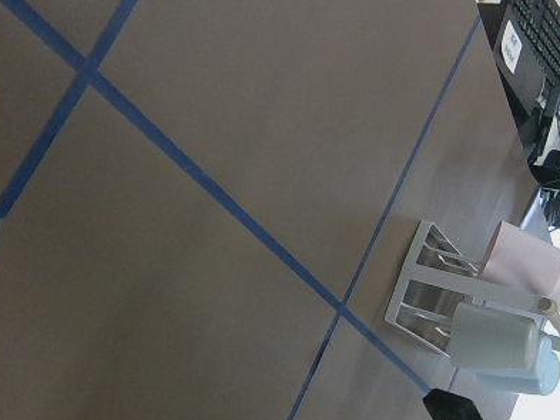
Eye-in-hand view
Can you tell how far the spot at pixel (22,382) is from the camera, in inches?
16.0 in
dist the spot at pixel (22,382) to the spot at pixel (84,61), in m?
0.201 m
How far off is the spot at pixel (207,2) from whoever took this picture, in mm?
469 mm
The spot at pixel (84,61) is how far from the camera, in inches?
15.8 in
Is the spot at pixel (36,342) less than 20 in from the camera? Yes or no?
yes
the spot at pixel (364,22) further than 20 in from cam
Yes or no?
yes
